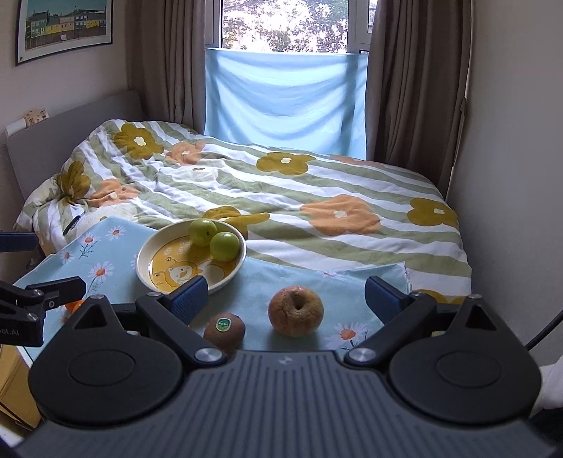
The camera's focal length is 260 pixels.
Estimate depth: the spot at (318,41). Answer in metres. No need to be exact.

1.33 metres from the camera.

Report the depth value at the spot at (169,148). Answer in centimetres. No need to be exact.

About 140 centimetres from the camera.

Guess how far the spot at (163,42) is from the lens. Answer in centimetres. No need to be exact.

132 centimetres from the camera.

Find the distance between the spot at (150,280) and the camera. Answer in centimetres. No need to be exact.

That's 39 centimetres.

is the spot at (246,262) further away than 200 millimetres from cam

yep

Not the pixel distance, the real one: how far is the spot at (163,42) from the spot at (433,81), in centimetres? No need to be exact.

~167 centimetres

